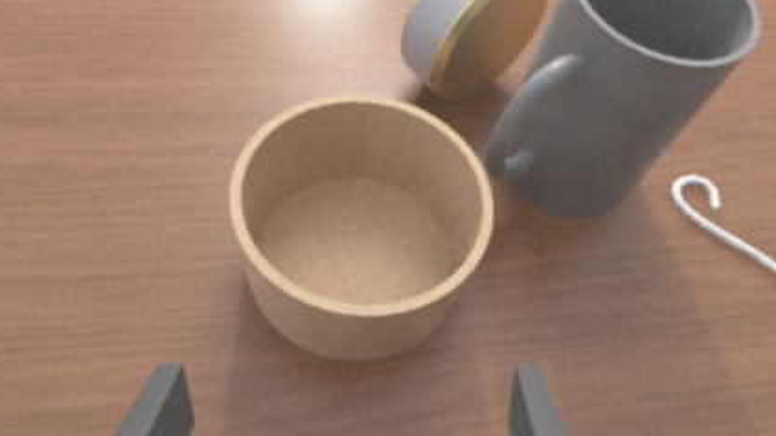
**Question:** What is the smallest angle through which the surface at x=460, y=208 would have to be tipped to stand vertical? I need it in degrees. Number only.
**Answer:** 2

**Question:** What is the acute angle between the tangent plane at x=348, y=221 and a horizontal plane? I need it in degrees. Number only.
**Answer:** 0

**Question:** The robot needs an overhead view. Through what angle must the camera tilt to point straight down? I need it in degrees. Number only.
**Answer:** 33

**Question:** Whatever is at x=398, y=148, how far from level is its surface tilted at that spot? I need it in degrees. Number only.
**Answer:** 88

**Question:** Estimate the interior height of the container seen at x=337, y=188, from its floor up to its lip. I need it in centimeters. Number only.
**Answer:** 5.7

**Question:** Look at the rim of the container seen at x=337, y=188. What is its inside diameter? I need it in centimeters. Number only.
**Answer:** 10.1

